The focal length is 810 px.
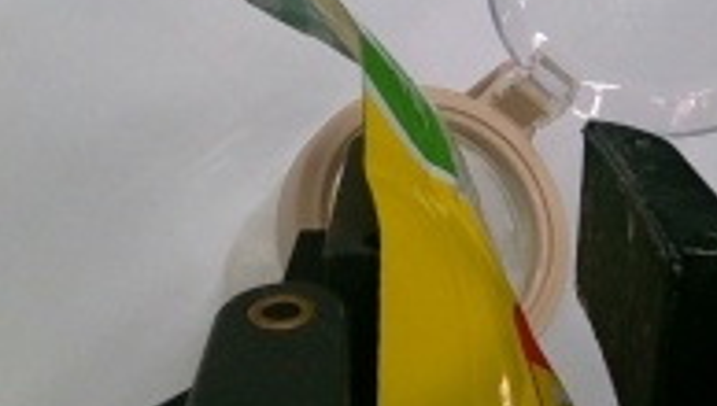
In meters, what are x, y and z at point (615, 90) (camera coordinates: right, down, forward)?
(0.069, -0.030, 0.208)

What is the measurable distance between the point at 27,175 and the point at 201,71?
0.070 m

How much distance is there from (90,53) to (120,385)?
116mm

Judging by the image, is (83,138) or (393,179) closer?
(393,179)

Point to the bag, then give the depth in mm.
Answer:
(437,345), 78 mm

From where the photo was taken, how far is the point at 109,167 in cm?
28.2

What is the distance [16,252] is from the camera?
266 mm

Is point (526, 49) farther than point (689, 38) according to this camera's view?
Yes

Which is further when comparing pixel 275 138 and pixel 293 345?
pixel 275 138

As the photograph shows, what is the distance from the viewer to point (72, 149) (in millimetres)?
280

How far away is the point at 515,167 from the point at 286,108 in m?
0.112

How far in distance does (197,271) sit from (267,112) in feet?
0.216

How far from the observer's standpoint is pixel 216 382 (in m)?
0.067

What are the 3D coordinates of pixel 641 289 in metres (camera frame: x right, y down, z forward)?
(0.030, 0.009, 0.083)

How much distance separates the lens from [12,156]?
27.3 cm

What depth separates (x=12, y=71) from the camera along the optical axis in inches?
11.02

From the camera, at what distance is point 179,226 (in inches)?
11.19

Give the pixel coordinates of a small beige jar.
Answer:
[315,208]

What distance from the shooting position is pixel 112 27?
296 mm
